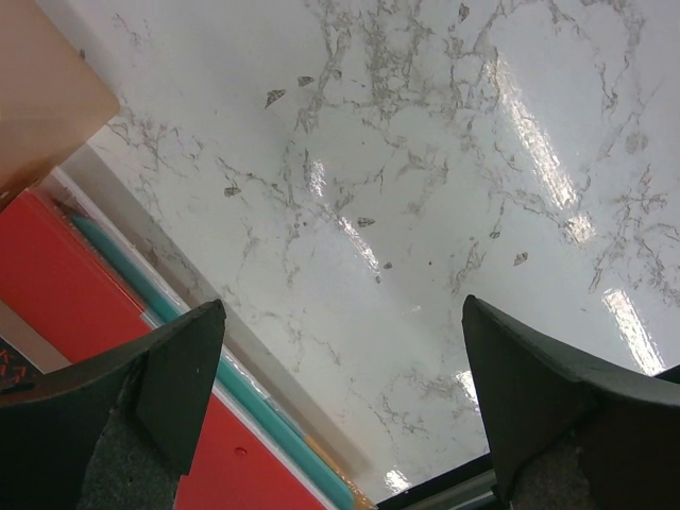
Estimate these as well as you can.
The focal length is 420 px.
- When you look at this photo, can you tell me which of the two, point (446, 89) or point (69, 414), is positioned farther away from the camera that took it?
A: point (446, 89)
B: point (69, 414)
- A: point (446, 89)
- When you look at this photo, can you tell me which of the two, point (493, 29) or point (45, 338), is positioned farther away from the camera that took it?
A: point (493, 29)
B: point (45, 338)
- B: point (45, 338)
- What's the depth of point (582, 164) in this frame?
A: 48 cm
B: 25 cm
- B: 25 cm
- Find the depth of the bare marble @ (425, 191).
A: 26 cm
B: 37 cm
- A: 26 cm
